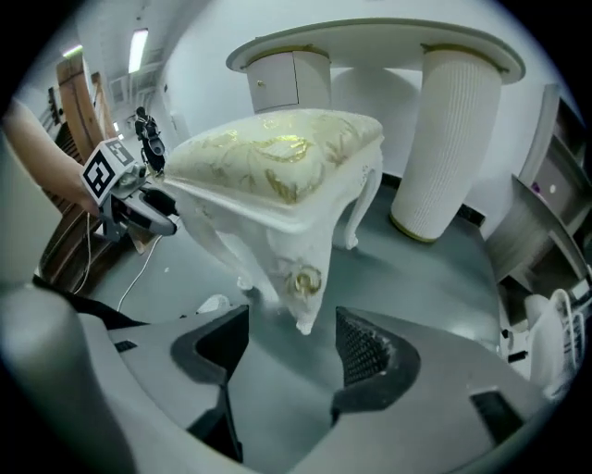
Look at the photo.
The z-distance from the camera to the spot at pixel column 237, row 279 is 0.514 m.
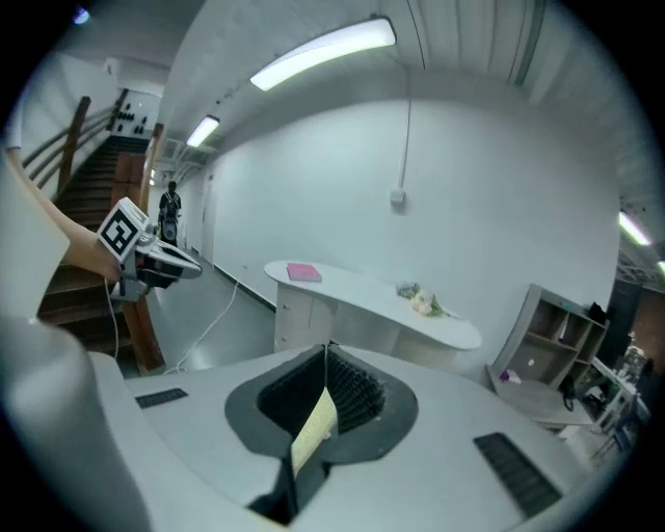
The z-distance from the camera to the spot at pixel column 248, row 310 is 1.595 m.
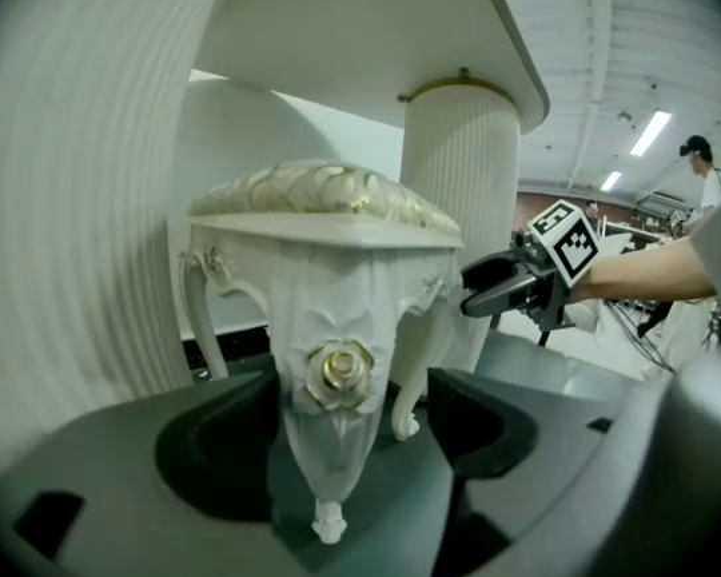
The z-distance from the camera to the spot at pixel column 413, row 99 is 0.323 m.
